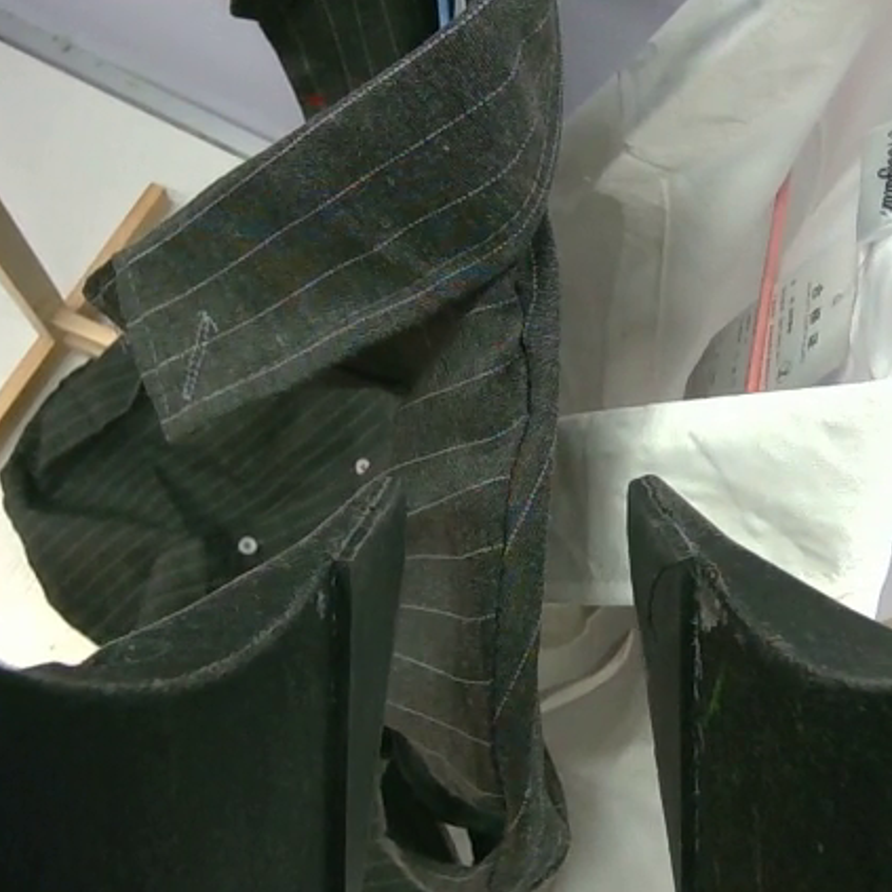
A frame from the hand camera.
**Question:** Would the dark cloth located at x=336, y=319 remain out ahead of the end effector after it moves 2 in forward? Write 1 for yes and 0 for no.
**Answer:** 0

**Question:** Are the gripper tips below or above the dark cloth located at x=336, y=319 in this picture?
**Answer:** below

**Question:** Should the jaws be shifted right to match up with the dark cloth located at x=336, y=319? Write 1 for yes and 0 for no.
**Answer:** 0

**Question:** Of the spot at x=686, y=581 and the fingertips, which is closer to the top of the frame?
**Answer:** the fingertips

